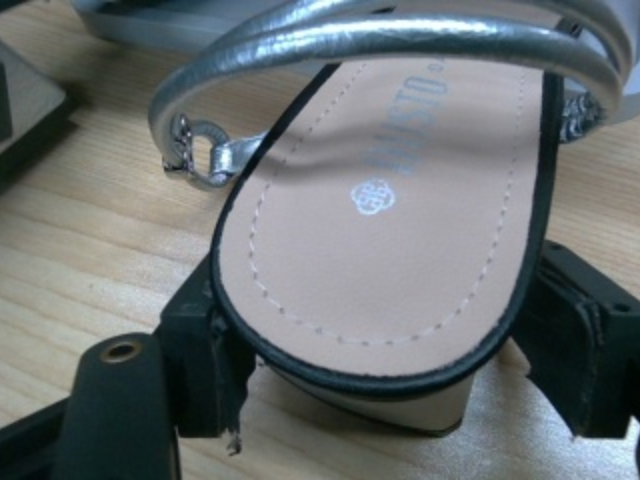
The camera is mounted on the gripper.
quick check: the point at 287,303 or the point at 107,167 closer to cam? point at 287,303
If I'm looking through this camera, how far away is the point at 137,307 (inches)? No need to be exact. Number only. 5
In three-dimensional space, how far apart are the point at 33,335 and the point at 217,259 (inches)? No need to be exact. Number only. 4
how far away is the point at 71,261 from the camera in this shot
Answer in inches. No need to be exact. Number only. 5
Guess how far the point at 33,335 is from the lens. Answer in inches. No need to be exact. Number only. 5
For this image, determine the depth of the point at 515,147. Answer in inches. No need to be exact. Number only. 3
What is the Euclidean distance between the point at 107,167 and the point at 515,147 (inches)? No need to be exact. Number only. 5
